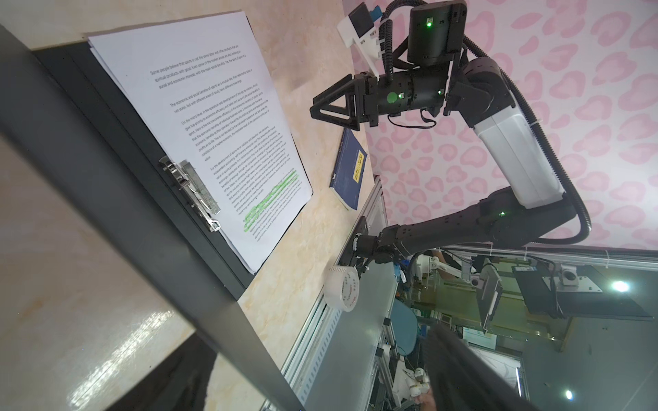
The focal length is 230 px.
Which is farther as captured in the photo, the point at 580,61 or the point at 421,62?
the point at 580,61

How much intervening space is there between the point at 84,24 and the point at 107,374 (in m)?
0.296

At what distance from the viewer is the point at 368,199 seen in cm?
79.7

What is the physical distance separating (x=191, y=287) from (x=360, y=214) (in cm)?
54.3

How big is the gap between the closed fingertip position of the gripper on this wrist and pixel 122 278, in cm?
23.2

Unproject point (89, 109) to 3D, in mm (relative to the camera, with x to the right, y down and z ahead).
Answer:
(-203, -79, 202)

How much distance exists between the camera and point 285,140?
0.425 metres

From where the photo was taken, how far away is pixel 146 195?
239mm

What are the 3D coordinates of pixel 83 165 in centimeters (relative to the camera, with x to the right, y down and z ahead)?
(-20.5, -3.2, 19.9)

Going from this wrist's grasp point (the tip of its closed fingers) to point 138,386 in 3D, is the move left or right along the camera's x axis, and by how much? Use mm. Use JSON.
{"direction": "left", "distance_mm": 50}

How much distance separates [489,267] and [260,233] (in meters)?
0.945

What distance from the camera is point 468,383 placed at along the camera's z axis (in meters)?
0.068

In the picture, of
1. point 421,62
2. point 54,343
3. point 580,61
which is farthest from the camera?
point 580,61

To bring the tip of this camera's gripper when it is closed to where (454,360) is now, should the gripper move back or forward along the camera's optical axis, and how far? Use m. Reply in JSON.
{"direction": "back", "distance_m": 0.020}

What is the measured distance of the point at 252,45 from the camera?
0.355 m

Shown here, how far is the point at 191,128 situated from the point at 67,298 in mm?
188

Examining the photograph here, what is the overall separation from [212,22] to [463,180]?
0.807 m

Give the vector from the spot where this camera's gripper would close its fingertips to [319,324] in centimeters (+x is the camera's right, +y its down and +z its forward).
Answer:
(-0.2, 20.8, 44.1)

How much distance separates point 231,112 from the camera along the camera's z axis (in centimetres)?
32.6

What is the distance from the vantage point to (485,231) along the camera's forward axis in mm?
432

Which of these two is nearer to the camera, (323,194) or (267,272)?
(267,272)

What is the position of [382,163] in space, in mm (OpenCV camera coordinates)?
(233, -150, 875)

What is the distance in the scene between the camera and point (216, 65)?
0.305 metres

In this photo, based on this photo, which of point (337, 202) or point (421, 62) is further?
point (337, 202)

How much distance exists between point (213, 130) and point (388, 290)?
935 mm

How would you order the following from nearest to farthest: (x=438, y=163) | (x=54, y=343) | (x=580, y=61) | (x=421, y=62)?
(x=54, y=343)
(x=421, y=62)
(x=580, y=61)
(x=438, y=163)

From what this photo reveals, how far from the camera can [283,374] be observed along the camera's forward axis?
1.406 feet
